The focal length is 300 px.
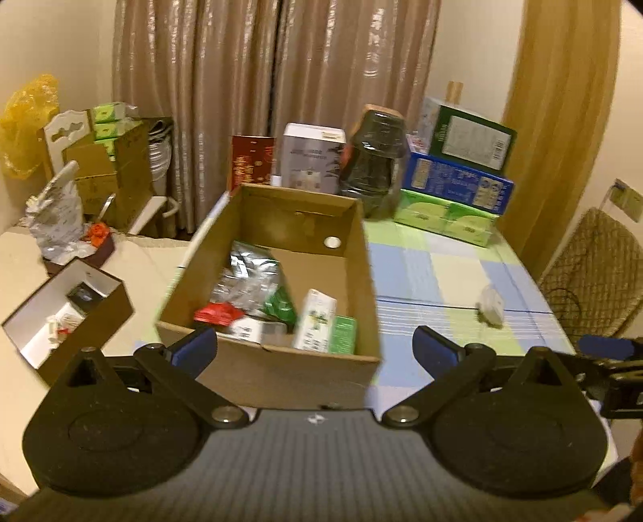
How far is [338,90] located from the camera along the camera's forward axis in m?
1.430

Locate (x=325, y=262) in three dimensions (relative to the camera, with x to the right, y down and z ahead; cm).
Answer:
(1.8, 1.2, 56.9)

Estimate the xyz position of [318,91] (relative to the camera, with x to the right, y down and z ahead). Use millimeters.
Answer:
(11, -865, 1415)

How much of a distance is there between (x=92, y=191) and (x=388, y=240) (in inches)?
42.98

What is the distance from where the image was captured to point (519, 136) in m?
0.726

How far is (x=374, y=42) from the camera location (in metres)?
1.231

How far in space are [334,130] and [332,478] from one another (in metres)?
0.742

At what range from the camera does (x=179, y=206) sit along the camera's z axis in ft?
5.578

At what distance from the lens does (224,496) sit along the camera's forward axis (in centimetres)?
3.7

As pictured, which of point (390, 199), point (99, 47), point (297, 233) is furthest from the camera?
point (99, 47)

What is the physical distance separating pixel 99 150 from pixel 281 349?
3.578 feet

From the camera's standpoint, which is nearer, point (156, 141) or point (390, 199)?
point (390, 199)

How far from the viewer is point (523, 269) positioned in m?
0.649

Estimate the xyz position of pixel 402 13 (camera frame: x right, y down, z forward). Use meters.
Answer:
(0.451, -1.261, 1.134)

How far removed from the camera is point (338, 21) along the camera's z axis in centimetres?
118.0

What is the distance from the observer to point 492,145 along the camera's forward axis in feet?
1.877

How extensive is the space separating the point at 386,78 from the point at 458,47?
0.456 m

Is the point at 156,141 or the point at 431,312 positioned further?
the point at 156,141

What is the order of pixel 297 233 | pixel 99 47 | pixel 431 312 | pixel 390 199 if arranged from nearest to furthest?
pixel 431 312
pixel 297 233
pixel 390 199
pixel 99 47

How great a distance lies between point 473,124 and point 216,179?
149.9 cm

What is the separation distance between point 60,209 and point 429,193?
1180mm

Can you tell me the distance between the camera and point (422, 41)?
1.199 m

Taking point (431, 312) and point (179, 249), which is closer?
point (431, 312)
